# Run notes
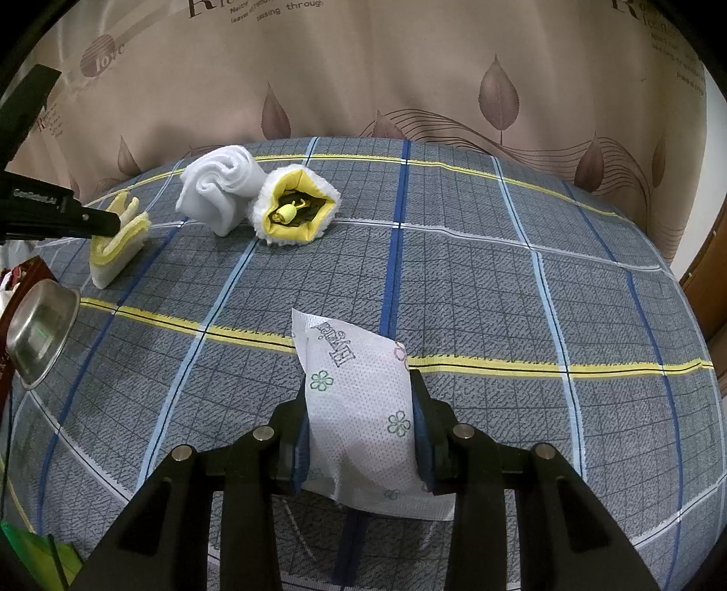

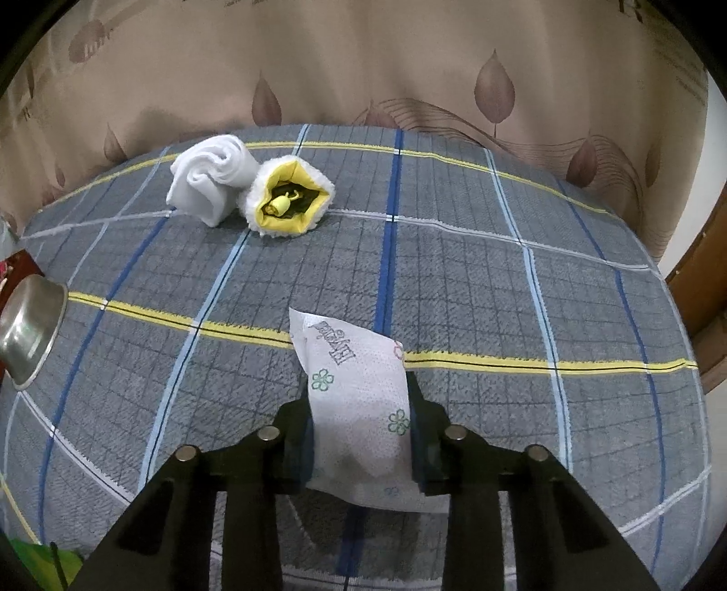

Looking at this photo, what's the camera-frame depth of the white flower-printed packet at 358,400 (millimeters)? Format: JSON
{"estimate_mm": 92}

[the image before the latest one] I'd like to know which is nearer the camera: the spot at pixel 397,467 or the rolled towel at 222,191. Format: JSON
{"estimate": "spot at pixel 397,467"}

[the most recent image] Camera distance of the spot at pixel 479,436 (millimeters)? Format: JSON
{"estimate_mm": 74}

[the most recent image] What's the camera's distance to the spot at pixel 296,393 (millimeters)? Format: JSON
{"estimate_mm": 124}

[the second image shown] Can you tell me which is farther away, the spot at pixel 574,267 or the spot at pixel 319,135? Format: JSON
{"estimate": "spot at pixel 319,135"}

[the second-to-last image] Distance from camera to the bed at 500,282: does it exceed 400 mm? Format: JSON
{"estimate": false}

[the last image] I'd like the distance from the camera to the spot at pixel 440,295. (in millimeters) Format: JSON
{"estimate_mm": 160}

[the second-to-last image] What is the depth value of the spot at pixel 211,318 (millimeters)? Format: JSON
{"estimate_mm": 153}

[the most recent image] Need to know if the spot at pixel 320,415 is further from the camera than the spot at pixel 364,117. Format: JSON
{"estimate": false}

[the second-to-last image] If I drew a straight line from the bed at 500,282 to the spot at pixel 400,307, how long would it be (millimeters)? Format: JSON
{"estimate_mm": 71}

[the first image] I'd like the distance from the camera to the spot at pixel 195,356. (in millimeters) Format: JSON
{"estimate_mm": 136}

